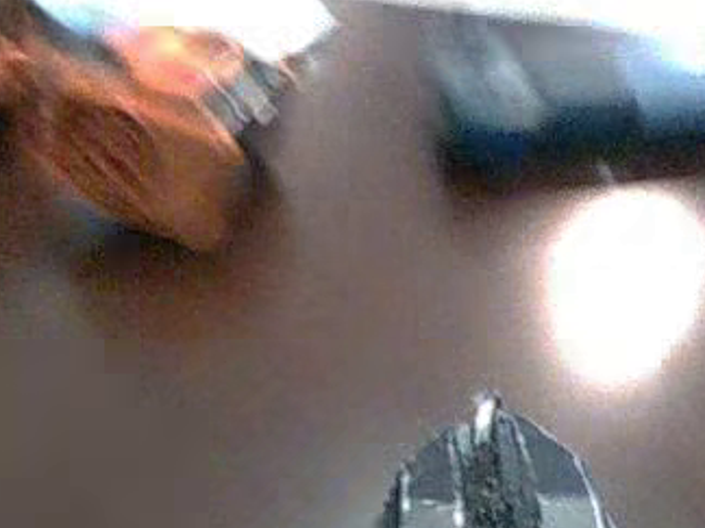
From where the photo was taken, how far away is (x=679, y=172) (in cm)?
44.8

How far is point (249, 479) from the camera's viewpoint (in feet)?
0.89

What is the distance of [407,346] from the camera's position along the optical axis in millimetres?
329

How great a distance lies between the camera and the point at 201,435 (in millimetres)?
287

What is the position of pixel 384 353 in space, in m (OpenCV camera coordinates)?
(0.012, 0.033, 0.326)

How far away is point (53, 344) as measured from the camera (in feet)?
1.07

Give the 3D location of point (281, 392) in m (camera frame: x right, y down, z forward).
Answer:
(-0.024, 0.045, 0.306)

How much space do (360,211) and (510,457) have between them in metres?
0.32

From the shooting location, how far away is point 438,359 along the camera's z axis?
0.32 meters

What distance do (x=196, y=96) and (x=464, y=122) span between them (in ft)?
0.49

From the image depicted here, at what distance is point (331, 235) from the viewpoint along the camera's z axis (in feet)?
1.30

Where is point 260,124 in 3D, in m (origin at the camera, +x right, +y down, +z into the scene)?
(-0.050, -0.075, 0.487)

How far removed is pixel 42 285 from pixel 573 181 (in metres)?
0.25

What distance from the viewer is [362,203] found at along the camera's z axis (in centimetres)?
42.3

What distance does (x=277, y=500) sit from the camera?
0.26 m

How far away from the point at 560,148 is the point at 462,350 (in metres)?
0.17

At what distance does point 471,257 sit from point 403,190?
65 millimetres
